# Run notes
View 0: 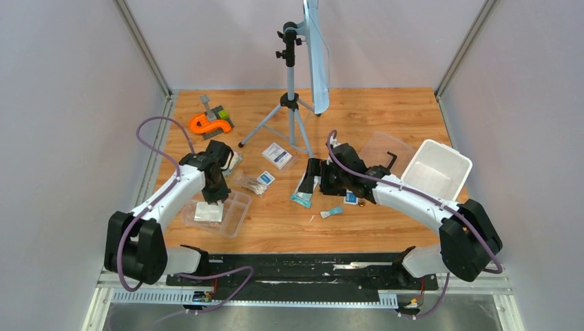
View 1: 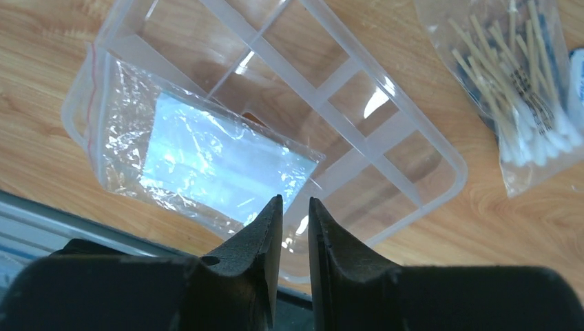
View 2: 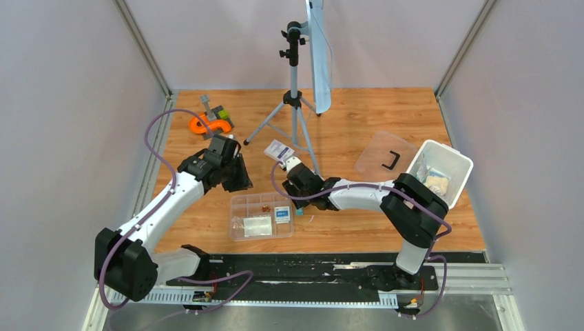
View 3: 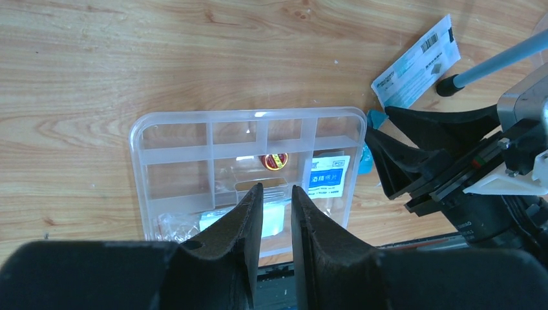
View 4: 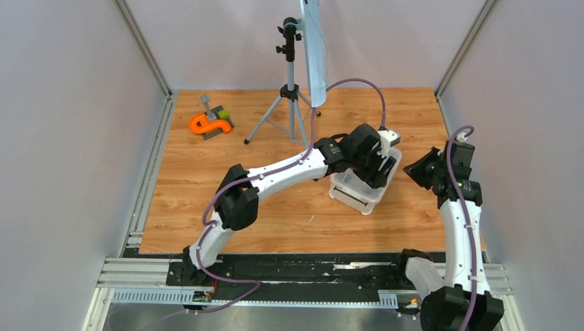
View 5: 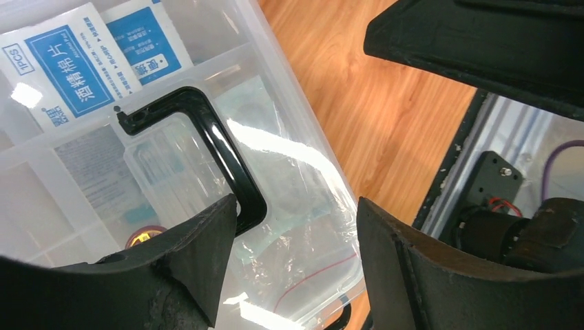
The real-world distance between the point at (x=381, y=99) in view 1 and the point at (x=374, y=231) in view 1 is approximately 10.9 cm.
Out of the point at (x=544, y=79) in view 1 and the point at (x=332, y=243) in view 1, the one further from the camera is the point at (x=544, y=79) in view 1.
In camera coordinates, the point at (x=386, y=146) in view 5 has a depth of 32.3 cm.
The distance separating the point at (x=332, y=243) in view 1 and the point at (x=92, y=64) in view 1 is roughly 17.6 cm.
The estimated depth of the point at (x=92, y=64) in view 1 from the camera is 17.2 cm.
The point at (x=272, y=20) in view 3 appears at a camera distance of 22.2 cm.
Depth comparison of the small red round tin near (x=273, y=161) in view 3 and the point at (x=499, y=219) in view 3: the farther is the small red round tin near (x=273, y=161) in view 3.
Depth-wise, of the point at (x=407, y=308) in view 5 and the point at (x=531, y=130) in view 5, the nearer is the point at (x=407, y=308) in view 5.
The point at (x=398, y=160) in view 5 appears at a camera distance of 32.9 cm.
